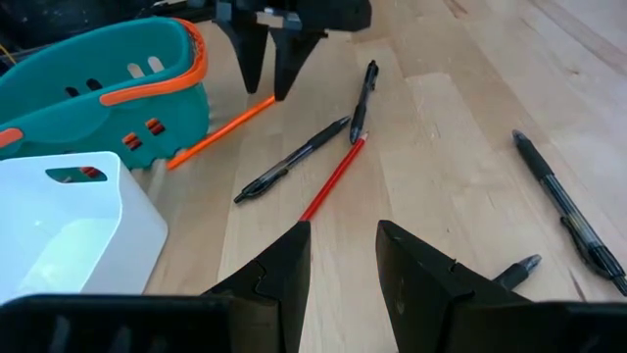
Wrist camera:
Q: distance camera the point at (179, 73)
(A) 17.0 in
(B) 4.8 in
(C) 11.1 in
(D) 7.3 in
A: (C) 11.1 in
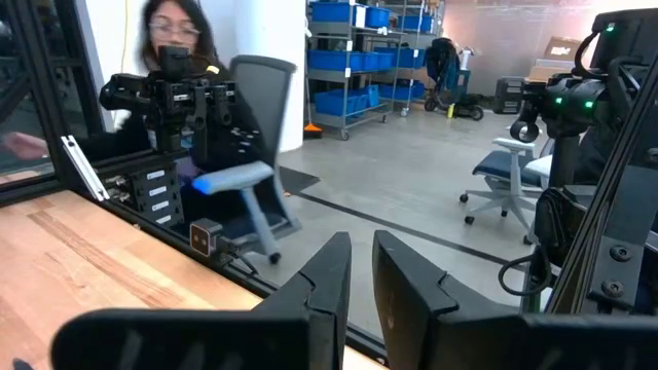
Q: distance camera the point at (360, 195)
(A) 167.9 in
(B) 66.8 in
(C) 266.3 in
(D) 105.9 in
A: (D) 105.9 in
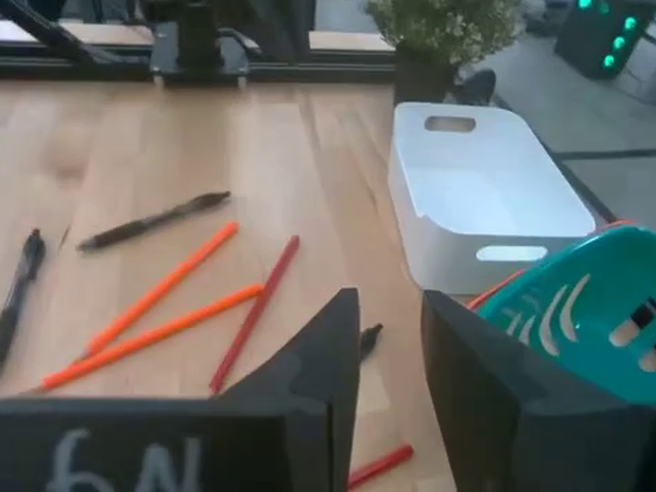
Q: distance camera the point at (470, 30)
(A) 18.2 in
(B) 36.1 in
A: (A) 18.2 in
